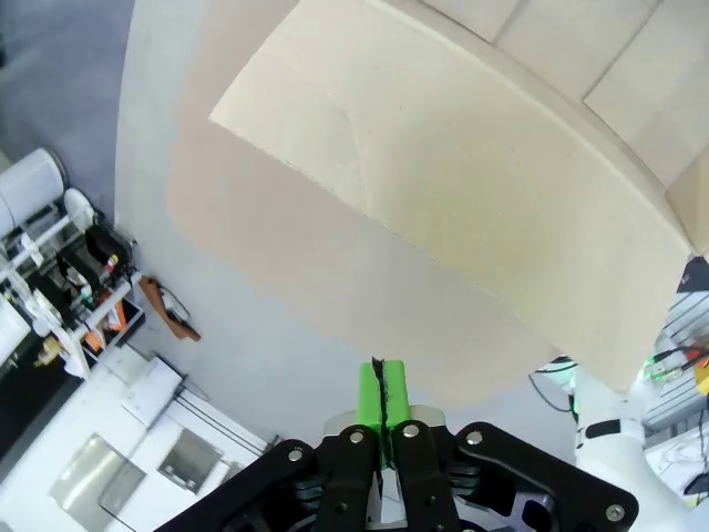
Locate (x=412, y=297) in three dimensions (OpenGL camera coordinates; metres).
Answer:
(0.069, -0.019, -0.518)

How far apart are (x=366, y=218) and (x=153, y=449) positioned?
3277 millimetres

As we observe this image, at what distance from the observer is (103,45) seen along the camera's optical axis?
1.411m

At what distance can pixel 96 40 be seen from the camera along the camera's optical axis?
55.12 inches

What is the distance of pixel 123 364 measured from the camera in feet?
10.036

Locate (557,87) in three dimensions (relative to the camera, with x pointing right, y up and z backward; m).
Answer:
(0.175, 0.173, -0.295)

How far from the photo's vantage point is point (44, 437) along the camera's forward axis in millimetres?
2379

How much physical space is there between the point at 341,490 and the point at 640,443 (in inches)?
24.44

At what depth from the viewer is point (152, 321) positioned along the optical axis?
2687mm

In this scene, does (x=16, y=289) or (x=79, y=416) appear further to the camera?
(x=79, y=416)

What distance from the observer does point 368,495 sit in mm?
81

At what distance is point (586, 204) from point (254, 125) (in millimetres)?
216

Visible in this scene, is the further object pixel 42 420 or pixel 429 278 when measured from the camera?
pixel 42 420

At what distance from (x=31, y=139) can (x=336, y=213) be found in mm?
2969

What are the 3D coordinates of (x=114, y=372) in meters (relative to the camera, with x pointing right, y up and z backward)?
(-2.134, -0.785, -2.983)

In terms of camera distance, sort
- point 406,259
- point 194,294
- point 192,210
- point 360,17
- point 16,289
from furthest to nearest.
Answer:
point 194,294
point 16,289
point 192,210
point 406,259
point 360,17

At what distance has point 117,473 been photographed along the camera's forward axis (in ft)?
8.463

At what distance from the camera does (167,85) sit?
1400 millimetres

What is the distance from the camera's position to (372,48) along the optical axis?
22.0 centimetres

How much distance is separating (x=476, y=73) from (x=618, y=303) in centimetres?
18.1

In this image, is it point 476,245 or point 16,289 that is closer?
point 476,245

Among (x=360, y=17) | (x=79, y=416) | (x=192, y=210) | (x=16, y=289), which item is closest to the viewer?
(x=360, y=17)

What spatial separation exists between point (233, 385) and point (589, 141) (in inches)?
112.58
